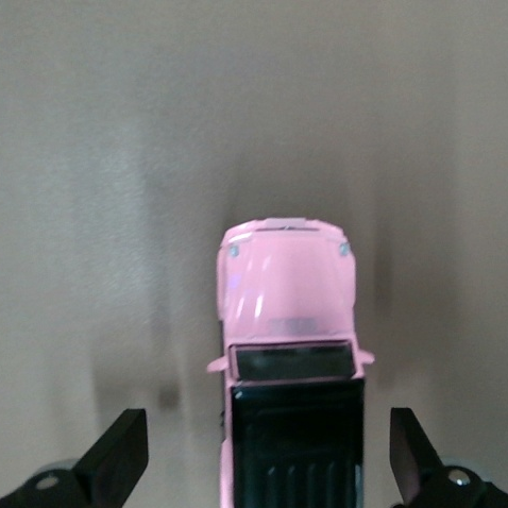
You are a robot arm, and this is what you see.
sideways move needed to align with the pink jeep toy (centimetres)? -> Right 0.9cm
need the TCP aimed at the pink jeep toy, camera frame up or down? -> Up
